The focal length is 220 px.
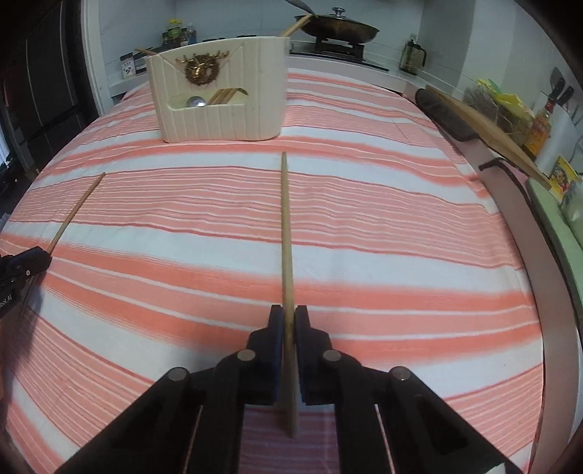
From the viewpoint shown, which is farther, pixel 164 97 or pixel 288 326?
pixel 164 97

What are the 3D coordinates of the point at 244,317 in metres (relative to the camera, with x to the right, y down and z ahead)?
(-0.025, 0.037, 0.124)

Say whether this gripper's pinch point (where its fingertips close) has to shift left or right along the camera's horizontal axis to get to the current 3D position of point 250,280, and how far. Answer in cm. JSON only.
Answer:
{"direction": "left", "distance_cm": 2.4}

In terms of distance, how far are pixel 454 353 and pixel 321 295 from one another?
0.349 feet

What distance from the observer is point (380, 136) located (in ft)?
0.85

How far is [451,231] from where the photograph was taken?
171 millimetres

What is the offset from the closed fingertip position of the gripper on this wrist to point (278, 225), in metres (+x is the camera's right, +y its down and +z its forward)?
(-0.008, -0.056, 0.034)

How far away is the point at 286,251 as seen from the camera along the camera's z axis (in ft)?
0.50

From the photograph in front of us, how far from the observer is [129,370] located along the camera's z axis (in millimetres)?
96

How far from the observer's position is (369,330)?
0.12m

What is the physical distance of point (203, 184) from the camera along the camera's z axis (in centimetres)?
18.6

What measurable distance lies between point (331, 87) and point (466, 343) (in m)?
0.52

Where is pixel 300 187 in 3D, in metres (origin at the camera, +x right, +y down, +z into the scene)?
(0.011, -0.056, 0.189)

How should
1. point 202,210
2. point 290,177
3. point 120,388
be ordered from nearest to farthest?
point 120,388
point 202,210
point 290,177

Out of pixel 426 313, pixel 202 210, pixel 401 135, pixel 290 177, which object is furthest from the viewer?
pixel 401 135

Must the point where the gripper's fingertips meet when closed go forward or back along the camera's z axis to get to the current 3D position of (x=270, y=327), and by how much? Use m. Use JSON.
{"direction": "back", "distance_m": 0.031}

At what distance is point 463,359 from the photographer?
10.8cm

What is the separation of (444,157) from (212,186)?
0.30 meters

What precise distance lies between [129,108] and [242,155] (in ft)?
1.47

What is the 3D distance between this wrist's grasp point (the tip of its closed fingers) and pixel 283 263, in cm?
3.4

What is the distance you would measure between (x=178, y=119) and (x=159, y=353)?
243 millimetres

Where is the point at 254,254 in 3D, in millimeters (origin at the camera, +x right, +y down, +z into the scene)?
(-22, 2, 149)

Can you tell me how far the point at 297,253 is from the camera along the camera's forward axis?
0.15 meters

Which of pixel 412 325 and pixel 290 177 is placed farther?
pixel 290 177

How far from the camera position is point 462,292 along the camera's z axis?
5.39 inches

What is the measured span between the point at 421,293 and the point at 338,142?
7.60 inches

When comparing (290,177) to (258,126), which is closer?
(290,177)
